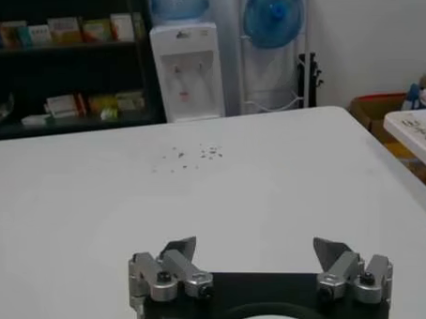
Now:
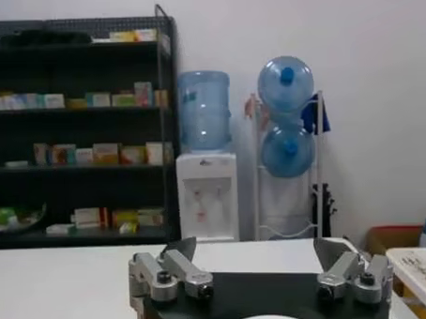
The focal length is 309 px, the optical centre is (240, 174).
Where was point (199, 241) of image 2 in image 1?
[185, 122]
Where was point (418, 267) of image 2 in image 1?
[418, 128]
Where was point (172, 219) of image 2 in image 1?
[153, 99]
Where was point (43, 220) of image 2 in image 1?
[15, 111]
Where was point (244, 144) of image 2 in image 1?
[224, 11]
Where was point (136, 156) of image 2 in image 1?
[101, 31]
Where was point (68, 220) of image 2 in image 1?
[43, 110]
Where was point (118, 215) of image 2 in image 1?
[96, 101]
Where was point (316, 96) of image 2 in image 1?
out of view
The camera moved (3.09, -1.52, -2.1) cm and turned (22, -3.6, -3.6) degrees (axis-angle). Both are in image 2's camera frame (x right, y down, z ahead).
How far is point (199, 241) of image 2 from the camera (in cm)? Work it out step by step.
Match in image 1: (185, 122)
Lens distortion: small
With the camera's turn undone = (185, 122) rotated by (-22, 3.6, 3.6) degrees = (204, 239)
Parallax in x = 204 - 199 = 5 px, too small to triangulate
Depth by eye ≈ 158.2 cm
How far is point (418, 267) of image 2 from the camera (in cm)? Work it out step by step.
Match in image 1: (418, 128)
Lens distortion: small
With the camera's turn undone = (418, 128) rotated by (-22, 3.6, 3.6) degrees = (449, 262)
Parallax in x = 449 - 418 = 31 px
Pixels from centre = 449 - 240 = 209 px
Depth = (focal length × move right - pixels from centre × move ahead) / parallax = (309 × 3.09 - 209 × (-2.1)) / 31 = (954.81 - (-438.9)) / 31 = 1393.71 / 31 = 45.0 cm
